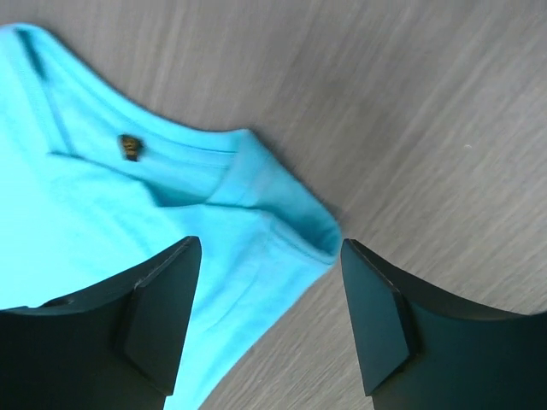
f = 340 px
### which one closer to camera, the point at (332, 243) or the point at (374, 347)? Answer in JSON.
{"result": "point at (374, 347)"}

### Find the depth of the point at (173, 56). (in centimetres) Answer in JSON.
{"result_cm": 19.2}

### What's the distance between the point at (332, 243) and the point at (173, 56) (centimetres)? Answer in JSON.
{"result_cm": 14.3}

### Can you tell me which is farther away, the point at (174, 392) or the point at (395, 273)? Answer in JSON.
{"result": "point at (174, 392)"}

### what is distance of the point at (197, 330) to the camera
(in centimetres) Answer in JSON.
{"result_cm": 28.0}

### So how far is the point at (255, 397) from the point at (174, 392) (centimetres)? Answer in JSON.
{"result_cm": 9.5}

